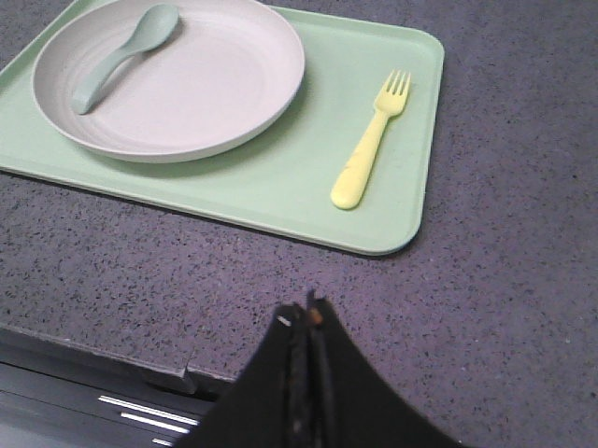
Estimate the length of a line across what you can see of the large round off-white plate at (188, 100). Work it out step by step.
Actual size ≈ 21.7 cm
Edge pixels: (33, 81), (300, 81)
Size in pixels = 300 - 33 = 267 px
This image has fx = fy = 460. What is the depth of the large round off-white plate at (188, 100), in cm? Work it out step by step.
Depth = focal length * actual size / size in pixels = 460 * 21.7 / 267 = 37.4 cm
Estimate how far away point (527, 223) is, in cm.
33.2
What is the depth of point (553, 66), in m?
0.439
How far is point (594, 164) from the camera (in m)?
0.366
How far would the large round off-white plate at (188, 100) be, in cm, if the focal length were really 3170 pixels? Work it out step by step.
Depth = focal length * actual size / size in pixels = 3170 * 21.7 / 267 = 257.6 cm
